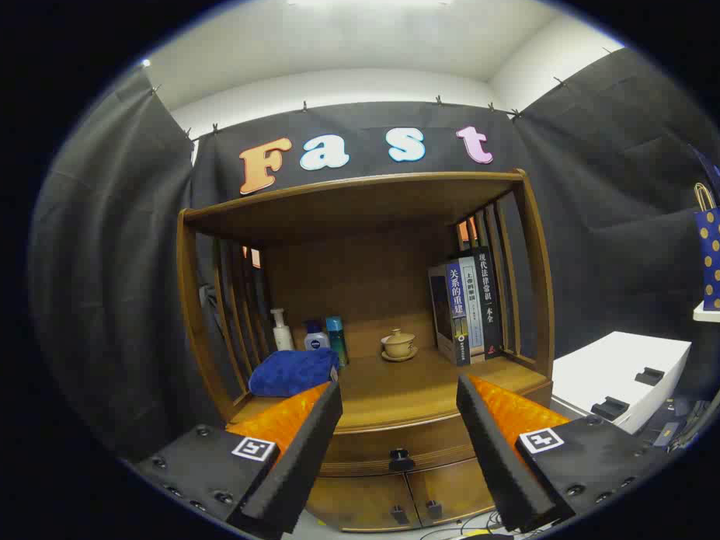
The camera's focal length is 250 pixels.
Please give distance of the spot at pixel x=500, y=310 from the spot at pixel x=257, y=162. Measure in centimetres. about 132.6 centimetres
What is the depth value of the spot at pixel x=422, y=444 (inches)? about 11.9 inches
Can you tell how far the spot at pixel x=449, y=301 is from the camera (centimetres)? about 50.0 centimetres
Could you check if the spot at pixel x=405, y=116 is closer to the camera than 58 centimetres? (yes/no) no
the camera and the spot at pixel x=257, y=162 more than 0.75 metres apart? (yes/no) yes
